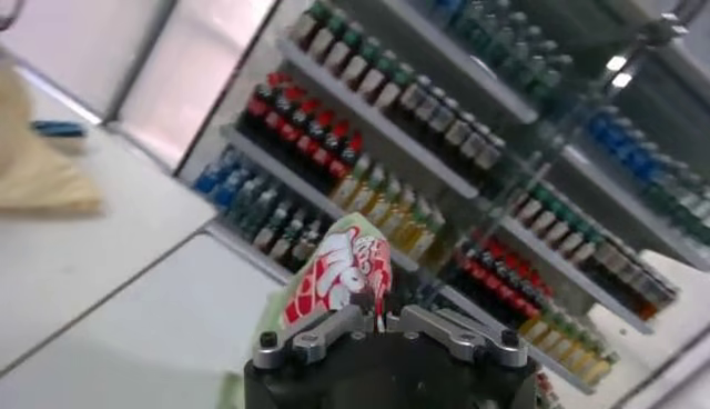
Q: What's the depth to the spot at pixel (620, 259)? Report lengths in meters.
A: around 1.45 m
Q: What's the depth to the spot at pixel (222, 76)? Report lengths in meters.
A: around 1.99 m
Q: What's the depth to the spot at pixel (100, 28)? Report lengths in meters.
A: around 1.79 m
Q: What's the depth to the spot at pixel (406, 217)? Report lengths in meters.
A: around 1.43 m
